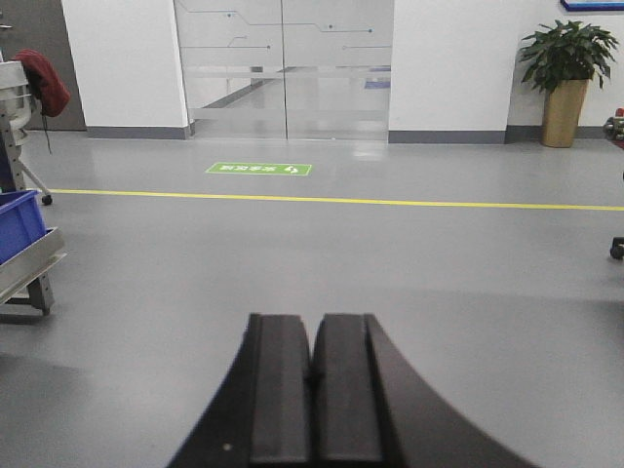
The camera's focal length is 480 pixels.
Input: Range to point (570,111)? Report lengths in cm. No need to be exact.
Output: Looks like 379 cm.
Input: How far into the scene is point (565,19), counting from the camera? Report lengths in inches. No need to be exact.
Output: Around 151 in.
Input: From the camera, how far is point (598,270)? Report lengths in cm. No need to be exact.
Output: Its depth is about 204 cm.
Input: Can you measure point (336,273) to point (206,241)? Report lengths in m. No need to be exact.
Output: It comes to 0.72 m.
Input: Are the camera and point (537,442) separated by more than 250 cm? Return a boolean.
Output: False
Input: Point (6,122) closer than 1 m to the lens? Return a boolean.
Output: False
